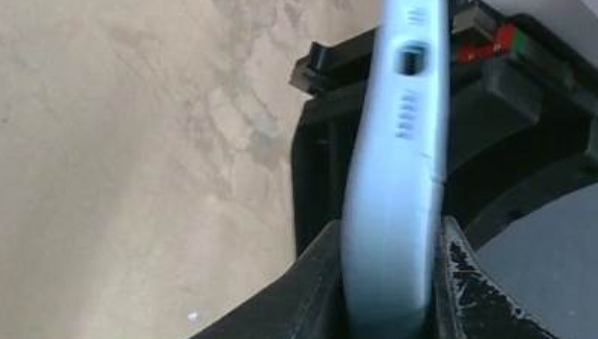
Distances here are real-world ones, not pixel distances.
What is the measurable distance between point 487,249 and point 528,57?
1.293 feet

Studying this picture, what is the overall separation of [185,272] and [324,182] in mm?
170

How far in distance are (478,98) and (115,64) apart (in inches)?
11.32

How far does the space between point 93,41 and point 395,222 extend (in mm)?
352

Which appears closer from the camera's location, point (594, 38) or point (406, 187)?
point (406, 187)

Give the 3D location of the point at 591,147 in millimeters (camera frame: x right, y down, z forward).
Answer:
(88, -6, 185)

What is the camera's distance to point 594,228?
670mm

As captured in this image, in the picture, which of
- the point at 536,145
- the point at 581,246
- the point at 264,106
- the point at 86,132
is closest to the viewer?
the point at 536,145

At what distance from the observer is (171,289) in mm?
380

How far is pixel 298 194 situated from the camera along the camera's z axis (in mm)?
251

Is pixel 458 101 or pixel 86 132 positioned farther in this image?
pixel 86 132

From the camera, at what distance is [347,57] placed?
22.9cm

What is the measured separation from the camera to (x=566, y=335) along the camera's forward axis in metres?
0.568

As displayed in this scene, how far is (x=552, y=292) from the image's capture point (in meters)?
0.579

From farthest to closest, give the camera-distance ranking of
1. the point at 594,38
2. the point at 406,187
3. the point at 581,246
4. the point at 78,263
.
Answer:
1. the point at 581,246
2. the point at 78,263
3. the point at 594,38
4. the point at 406,187

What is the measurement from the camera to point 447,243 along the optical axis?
118 mm

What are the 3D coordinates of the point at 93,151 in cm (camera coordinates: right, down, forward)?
(-10.8, -1.1, 38.2)

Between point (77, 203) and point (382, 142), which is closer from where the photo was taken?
point (382, 142)

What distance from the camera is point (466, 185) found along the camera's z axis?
0.700 feet

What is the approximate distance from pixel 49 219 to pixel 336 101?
7.40 inches

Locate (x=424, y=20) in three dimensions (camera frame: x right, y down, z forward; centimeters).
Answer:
(2.3, -2.7, 11.6)

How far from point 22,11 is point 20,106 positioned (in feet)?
0.190

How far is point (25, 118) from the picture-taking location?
367 millimetres
